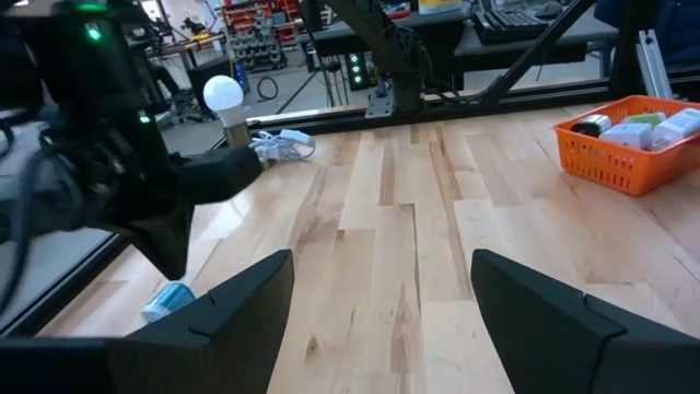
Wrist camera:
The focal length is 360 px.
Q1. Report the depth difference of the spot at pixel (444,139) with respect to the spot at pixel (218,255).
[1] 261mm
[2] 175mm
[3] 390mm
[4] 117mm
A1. 2

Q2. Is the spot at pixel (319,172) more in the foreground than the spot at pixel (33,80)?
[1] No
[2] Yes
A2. 1

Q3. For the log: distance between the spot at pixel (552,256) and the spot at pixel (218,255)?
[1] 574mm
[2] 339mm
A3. 2

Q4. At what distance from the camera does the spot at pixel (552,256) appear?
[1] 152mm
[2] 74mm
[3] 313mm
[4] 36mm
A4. 3

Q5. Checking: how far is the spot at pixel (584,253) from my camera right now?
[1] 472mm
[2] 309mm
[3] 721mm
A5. 2

